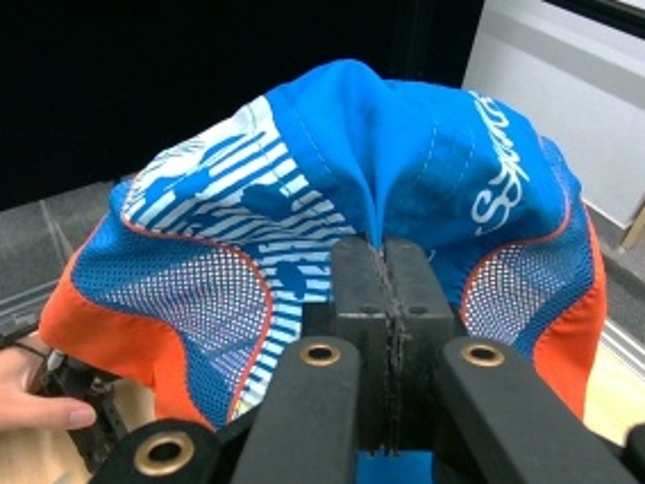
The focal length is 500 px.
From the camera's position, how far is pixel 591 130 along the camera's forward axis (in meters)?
1.42

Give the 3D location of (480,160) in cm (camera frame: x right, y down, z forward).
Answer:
(3.9, -2.0, 12.2)

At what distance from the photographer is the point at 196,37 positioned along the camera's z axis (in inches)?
52.94

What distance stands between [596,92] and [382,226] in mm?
1498

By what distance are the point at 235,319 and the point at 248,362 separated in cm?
1.3

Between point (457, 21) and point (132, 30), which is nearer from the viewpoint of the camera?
point (132, 30)

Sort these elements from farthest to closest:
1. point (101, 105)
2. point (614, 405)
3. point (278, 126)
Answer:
point (101, 105)
point (614, 405)
point (278, 126)

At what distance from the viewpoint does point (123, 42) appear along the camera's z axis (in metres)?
1.25

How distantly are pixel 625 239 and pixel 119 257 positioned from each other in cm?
165.1

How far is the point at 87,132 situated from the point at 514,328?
4.739 feet

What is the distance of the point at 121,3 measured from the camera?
118.0 cm

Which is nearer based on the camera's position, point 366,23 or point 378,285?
point 378,285

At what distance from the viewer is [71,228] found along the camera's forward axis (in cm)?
155.4

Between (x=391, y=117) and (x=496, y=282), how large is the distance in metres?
0.06

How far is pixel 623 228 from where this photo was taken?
1461mm

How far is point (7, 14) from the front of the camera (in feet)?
3.48

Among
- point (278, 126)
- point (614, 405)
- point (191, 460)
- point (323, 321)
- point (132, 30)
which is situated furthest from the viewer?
point (132, 30)

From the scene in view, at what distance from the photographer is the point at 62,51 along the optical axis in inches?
46.42

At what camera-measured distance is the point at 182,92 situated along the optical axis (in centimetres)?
143.8

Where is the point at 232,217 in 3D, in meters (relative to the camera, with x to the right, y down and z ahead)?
(-0.023, -0.006, 0.125)

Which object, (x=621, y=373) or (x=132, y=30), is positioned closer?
(x=621, y=373)

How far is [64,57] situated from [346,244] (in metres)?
1.32

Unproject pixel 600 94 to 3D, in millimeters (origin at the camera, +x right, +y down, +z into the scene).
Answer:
(769, -408, 1345)
